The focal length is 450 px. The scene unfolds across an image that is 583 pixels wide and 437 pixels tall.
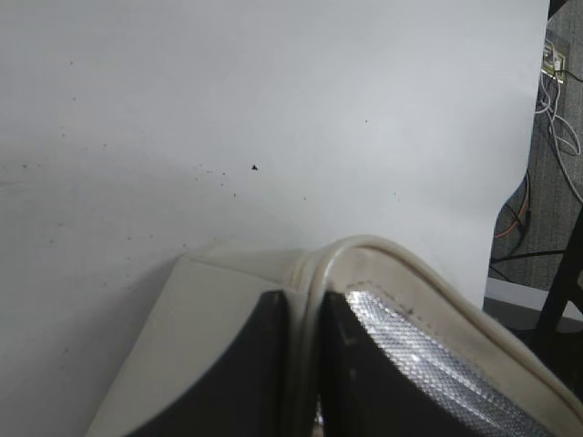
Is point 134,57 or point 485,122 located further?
point 485,122

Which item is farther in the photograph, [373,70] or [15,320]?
[373,70]

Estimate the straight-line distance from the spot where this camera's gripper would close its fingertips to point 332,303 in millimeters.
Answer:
19

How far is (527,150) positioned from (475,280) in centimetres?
12.7

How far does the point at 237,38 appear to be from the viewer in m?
0.28

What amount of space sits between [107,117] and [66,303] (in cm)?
9.8

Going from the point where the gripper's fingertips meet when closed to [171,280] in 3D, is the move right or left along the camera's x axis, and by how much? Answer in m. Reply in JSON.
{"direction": "left", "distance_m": 0.067}

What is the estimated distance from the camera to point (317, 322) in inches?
4.26

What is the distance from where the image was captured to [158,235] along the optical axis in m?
0.25

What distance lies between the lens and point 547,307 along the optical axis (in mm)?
500

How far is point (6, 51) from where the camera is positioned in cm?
22.8

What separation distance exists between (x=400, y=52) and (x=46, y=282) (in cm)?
27.6

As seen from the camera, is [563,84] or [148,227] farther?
[563,84]

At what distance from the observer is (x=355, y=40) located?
1.047 ft

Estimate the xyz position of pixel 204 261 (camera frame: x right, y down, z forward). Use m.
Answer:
(-0.047, 0.032, 0.243)

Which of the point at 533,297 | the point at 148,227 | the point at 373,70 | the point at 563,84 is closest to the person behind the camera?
the point at 148,227

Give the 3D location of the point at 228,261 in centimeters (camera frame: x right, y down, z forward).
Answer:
(-3.5, 3.2, 24.6)

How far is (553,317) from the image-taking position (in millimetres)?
497

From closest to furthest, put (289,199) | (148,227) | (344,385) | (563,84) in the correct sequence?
(344,385), (148,227), (289,199), (563,84)

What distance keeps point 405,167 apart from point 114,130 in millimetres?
195

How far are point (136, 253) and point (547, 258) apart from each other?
4.573 feet

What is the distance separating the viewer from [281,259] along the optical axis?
10.40 inches

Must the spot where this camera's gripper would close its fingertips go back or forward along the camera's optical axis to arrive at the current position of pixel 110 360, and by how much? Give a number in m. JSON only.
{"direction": "forward", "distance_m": 0.108}

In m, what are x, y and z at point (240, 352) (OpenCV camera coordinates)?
(-0.010, 0.028, 0.086)

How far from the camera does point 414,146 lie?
0.33 metres

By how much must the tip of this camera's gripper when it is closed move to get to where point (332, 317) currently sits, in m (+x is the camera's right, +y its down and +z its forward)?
(0.006, -0.010, -0.020)

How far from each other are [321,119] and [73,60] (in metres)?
0.15
